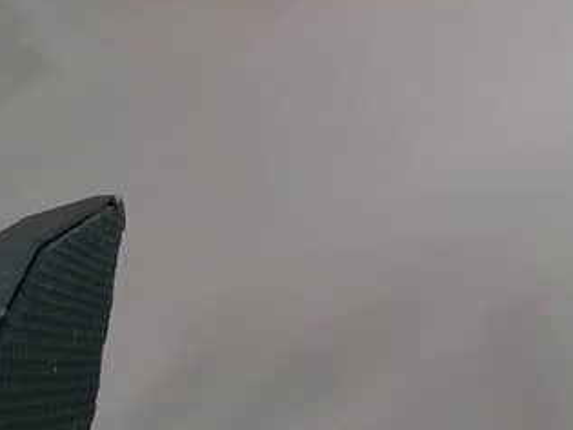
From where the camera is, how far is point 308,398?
0.523ft

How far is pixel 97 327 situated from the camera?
0.09 meters

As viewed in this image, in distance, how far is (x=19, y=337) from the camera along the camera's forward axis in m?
0.07

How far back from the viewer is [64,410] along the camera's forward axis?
7.8 centimetres

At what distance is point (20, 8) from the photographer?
10.22 inches

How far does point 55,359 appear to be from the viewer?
0.250ft

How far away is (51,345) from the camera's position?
7.6 cm

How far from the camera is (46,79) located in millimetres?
241

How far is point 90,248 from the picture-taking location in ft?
0.29
